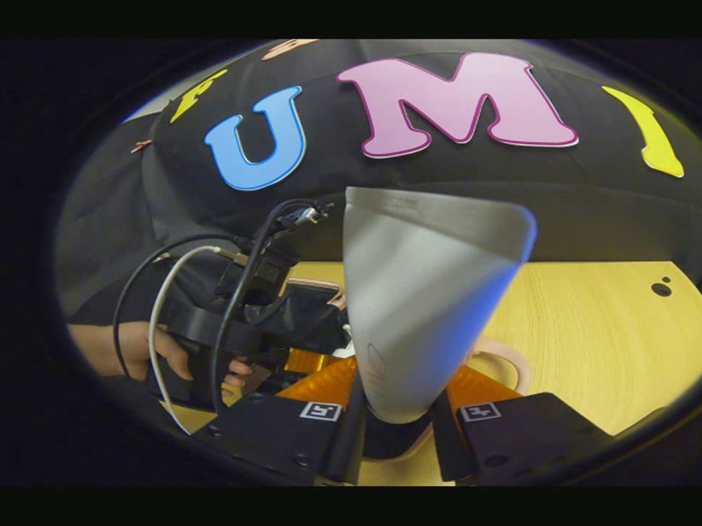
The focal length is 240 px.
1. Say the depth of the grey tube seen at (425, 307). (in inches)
2.2
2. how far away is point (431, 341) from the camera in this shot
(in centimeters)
5.8
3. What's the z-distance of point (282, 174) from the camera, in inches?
18.4
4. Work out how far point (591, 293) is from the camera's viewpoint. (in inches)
9.2
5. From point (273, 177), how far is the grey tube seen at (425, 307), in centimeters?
51.6
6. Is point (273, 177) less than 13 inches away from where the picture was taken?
No
